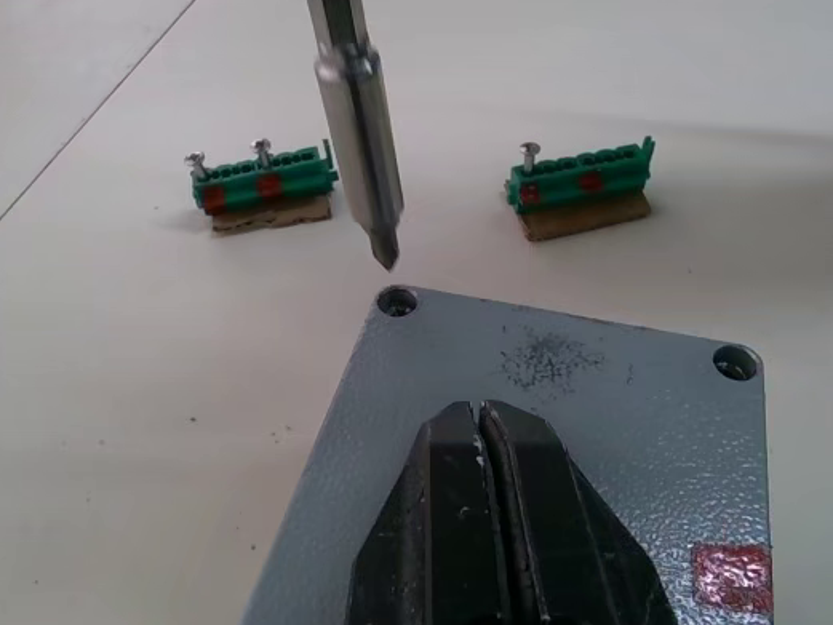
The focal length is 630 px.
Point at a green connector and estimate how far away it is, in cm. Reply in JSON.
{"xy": [601, 175], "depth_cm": 20.5}
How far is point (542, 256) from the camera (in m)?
0.21
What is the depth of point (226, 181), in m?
0.21
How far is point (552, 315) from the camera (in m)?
0.12
